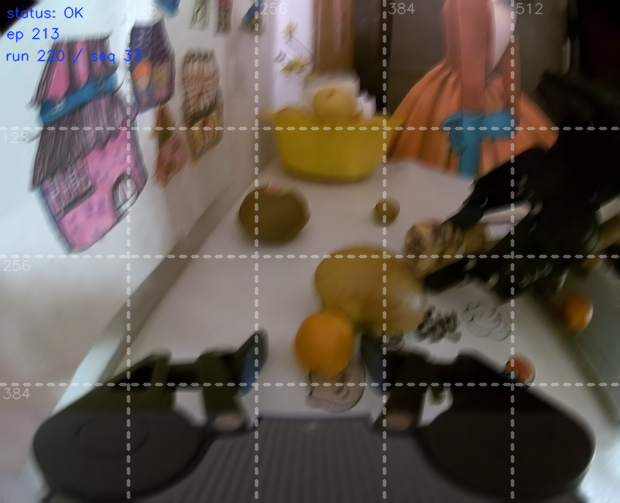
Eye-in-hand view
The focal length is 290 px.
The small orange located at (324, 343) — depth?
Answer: 0.143 m
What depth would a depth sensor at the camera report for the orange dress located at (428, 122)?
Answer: 0.666 m
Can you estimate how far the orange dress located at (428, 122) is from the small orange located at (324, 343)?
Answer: 0.749 m
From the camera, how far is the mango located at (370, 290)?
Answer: 0.156 m
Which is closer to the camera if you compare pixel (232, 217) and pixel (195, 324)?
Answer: pixel (195, 324)
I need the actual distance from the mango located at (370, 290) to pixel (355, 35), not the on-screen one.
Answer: 0.729 m
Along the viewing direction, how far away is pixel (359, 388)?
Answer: 0.150 m
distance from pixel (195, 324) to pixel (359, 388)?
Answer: 0.113 m
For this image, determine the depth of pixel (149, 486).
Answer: 0.034 m
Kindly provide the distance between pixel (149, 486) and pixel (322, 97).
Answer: 0.366 m
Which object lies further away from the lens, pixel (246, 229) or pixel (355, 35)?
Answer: pixel (355, 35)
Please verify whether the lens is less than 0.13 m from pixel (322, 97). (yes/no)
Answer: no
